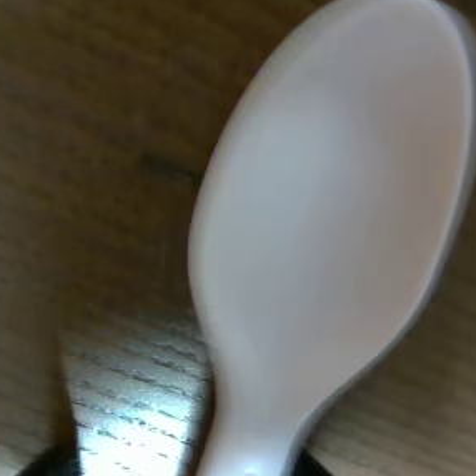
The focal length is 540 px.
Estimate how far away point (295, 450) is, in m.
0.094
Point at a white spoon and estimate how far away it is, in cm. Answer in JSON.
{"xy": [337, 185], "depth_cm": 7.6}
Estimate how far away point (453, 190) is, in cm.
7.7
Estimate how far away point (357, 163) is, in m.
0.075
